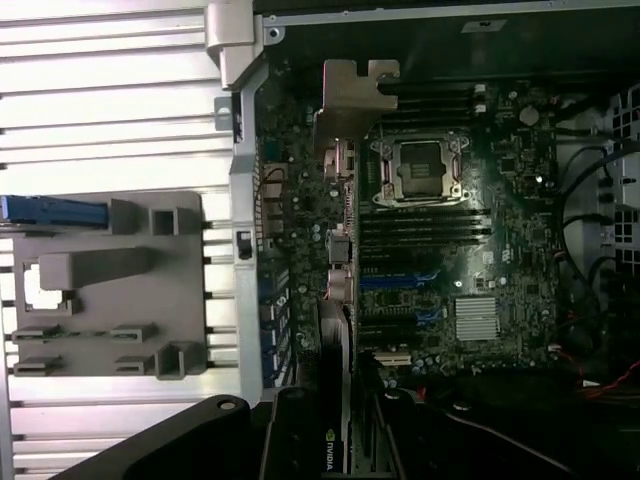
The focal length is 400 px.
I'm trying to figure out if point (109, 293) or point (264, 241) is closer to the camera. Which? Answer in a sentence.
Point (264, 241) is nearer the lens.
point (76, 124) vs point (639, 233), which is further away
Answer in a sentence.
I'd go with point (76, 124).
Let me know the depth of point (277, 72). Use cm. Tell me briefly.
Close to 32.6 cm.
What is the depth value of point (60, 24) (cm)? Answer in a sentence.
I'd estimate 44.9 cm.
